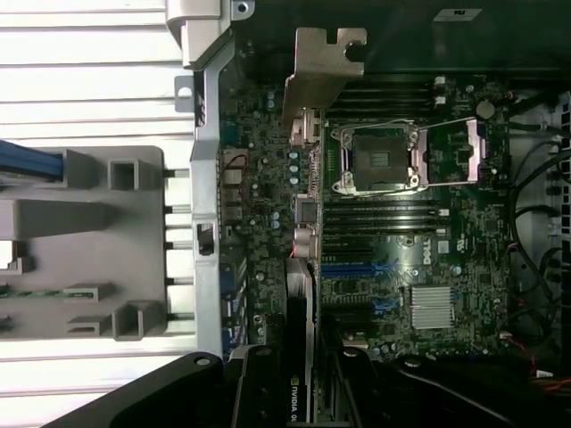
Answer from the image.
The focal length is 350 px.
### Which is the closer of the two, the CPU socket located at (379,156) or the gpu located at (300,302)? Answer in a sentence.
The closer one is the gpu.

### depth from camera for the spot at pixel (366,164)
Tell me briefly.
Close to 14.5 inches.

### From where this photo was taken, how far away is the spot at pixel (346,171)? Tell me briefly.
14.5 inches, roughly.

### I need the actual distance from the CPU socket located at (379,156) to the gpu located at (300,302), not the on-screen one. Tell me briefly.
Approximately 10.5 inches.

### Pick the nearer of the spot at pixel (310,286) and the spot at pixel (98,226). Answer in a sentence.
The spot at pixel (310,286) is closest.

### What's the range from the camera to the spot at pixel (273,321)? Answer in a sentence.
It's 5.4 inches away.

### What's the distance from my viewpoint to the spot at pixel (112,316)? Tell me briefly.
13.5 inches, roughly.

